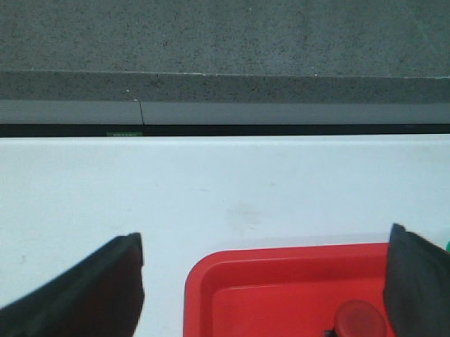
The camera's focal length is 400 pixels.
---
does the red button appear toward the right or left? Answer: Right
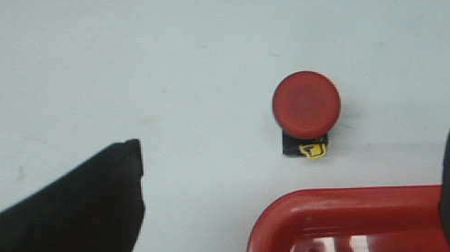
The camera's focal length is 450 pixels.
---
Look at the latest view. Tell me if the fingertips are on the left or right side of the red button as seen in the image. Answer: Left
